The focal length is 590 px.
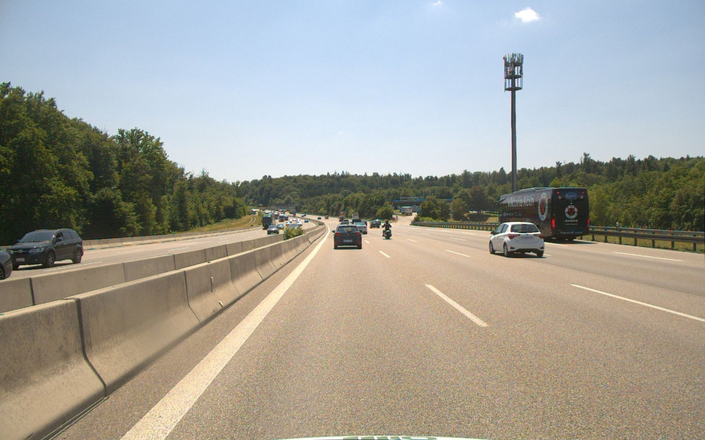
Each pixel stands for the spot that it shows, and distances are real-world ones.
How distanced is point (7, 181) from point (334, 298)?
245 feet

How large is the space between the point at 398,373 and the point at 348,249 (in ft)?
91.2

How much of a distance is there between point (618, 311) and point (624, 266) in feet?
39.5

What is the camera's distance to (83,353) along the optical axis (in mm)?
5053

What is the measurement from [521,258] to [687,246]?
44.0 feet

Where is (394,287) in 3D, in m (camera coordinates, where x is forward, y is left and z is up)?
(15.31, -0.94, -1.75)

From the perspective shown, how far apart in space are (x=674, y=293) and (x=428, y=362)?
9469mm

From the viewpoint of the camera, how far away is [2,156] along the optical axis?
75235 millimetres

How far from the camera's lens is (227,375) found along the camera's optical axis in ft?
20.7

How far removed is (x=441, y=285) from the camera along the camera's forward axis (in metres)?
15.7

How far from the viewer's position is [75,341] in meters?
4.97

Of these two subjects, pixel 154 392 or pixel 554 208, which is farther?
pixel 554 208

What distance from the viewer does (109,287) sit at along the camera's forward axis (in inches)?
421

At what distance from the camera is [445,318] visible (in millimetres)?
10236

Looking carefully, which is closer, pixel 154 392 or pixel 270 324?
pixel 154 392

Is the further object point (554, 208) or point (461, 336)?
point (554, 208)

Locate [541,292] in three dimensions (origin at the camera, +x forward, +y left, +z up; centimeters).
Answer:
(1418, -438, -173)

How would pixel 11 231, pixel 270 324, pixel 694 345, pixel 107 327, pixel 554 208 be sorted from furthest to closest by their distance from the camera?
pixel 11 231 > pixel 554 208 > pixel 270 324 > pixel 694 345 > pixel 107 327

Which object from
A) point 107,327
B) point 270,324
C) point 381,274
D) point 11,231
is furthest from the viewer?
point 11,231

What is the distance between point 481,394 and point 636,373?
6.43 feet

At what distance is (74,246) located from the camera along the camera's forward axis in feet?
97.5

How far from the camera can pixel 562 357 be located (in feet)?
23.6

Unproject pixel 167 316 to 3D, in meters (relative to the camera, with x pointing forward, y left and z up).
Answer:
(7.50, 2.42, -1.21)
